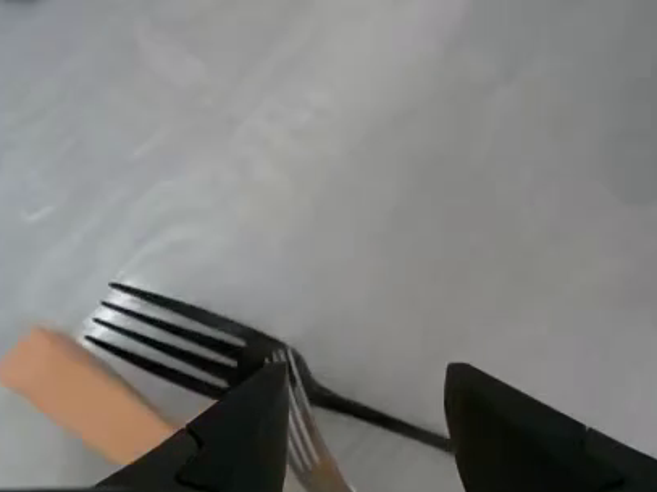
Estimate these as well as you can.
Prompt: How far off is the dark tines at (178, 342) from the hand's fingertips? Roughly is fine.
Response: Something like 10 centimeters.

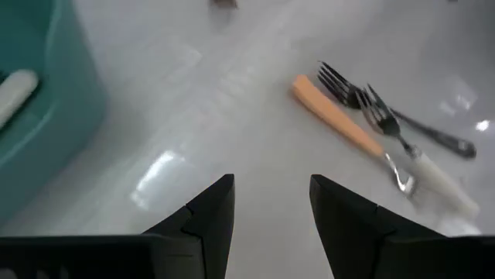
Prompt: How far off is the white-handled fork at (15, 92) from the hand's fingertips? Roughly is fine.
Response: Something like 20 centimeters.

